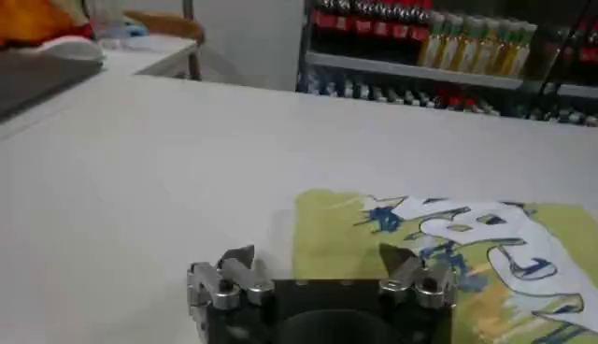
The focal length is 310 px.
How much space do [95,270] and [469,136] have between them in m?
0.511

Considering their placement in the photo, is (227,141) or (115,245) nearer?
(115,245)

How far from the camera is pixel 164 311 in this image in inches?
7.39

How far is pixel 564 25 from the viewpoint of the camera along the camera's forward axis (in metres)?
1.097

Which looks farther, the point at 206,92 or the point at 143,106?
the point at 206,92

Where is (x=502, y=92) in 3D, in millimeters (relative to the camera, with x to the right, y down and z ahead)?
(919, -380, 1391)

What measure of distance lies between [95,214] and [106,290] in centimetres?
8.3

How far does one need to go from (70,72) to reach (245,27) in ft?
4.459

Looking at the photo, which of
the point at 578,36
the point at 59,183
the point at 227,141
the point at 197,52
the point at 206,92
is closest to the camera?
the point at 59,183

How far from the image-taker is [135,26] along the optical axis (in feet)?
2.843

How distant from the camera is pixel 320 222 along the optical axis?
272mm

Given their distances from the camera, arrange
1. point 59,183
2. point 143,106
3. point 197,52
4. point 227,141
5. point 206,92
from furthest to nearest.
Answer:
1. point 197,52
2. point 206,92
3. point 143,106
4. point 227,141
5. point 59,183

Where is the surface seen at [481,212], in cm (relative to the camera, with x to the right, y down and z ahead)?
(18.3, 3.7, 30.9)

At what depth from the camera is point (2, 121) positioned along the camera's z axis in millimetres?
364

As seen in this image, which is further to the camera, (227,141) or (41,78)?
(41,78)

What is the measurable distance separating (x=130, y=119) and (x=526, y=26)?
142.6cm

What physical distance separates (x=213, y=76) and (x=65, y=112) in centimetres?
154.8

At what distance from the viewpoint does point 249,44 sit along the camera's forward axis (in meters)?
1.741

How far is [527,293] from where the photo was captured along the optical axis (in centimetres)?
22.6

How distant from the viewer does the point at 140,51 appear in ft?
2.365

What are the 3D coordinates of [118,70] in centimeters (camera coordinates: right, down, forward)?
(-34.5, -19.9, 58.0)

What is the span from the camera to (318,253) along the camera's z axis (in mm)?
239

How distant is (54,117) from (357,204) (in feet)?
1.285
